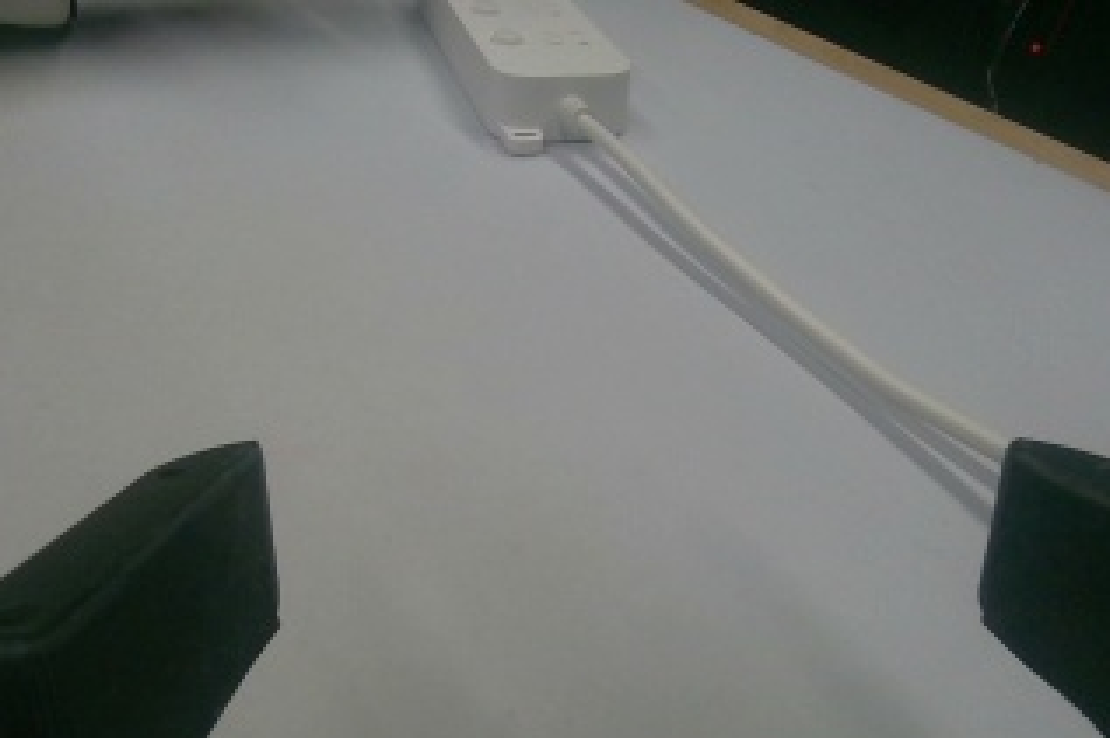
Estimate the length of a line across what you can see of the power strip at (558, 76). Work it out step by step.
True span ≈ 8.0 cm
Edges: (460, 76), (628, 76)
Span in the image = 628 − 460 = 168 px
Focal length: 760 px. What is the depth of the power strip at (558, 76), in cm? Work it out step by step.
Distance from the camera = focal length × true span ÷ span in the image = 760 × 8.0 ÷ 168 = 36.2 cm
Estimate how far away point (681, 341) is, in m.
0.252
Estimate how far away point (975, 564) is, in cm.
19.7
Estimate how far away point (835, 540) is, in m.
0.199
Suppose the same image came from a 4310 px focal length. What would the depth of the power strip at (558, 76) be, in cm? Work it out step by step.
Distance from the camera = focal length × true span ÷ span in the image = 4310 × 8.0 ÷ 168 = 205.2 cm
